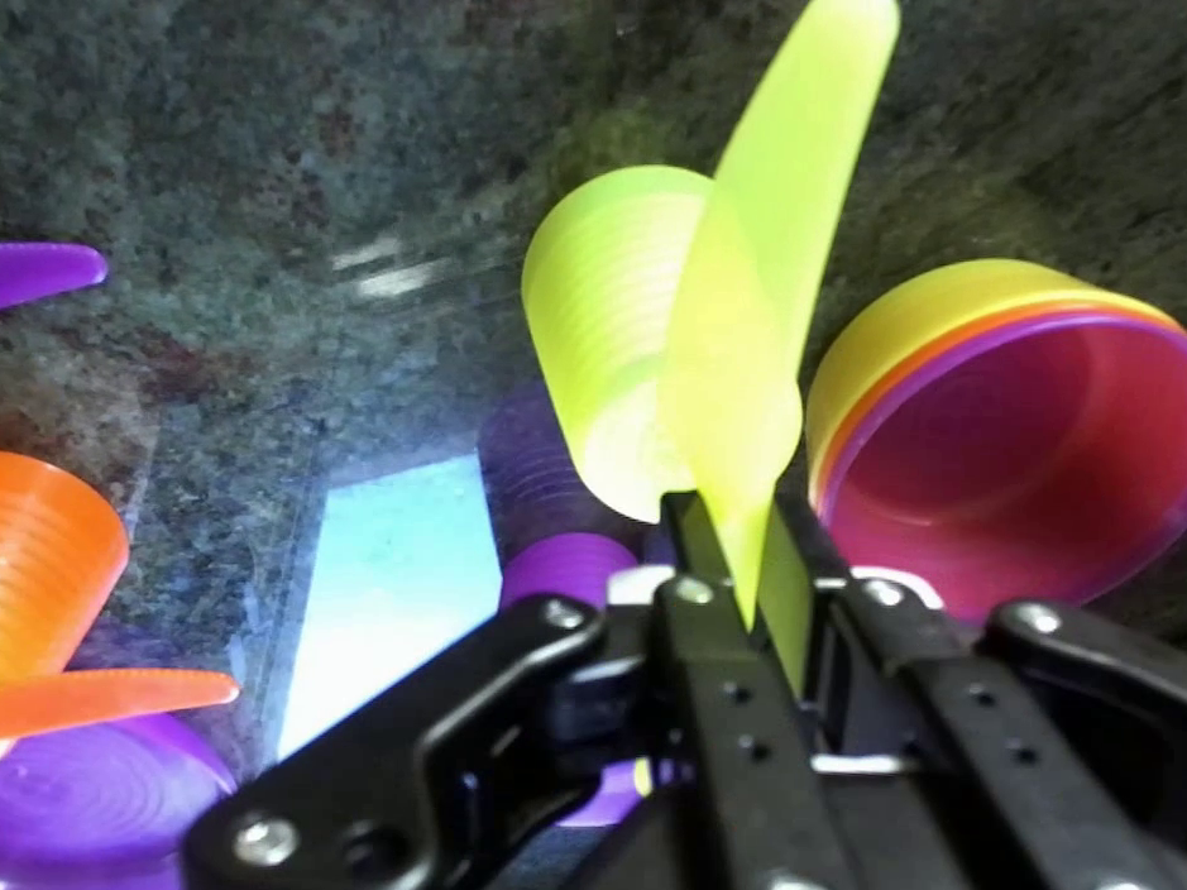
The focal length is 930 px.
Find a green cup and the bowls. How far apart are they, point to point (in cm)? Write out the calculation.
Green cup: at (606, 304), depth ≈ 22.9 cm
Bowls: at (1023, 431), depth ≈ 32.0 cm
Difference in the image plane ≈ 15.1 cm
Depth difference = 32.0 - 22.9 = 9.1 cm
Total distance = sqrt(difference in the image plane^2 + depth difference^2) = sqrt(15.1^2 + 9.1^2) = 17.6 cm
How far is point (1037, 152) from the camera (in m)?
0.273
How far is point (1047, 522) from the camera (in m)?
0.321
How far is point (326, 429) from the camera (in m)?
0.317
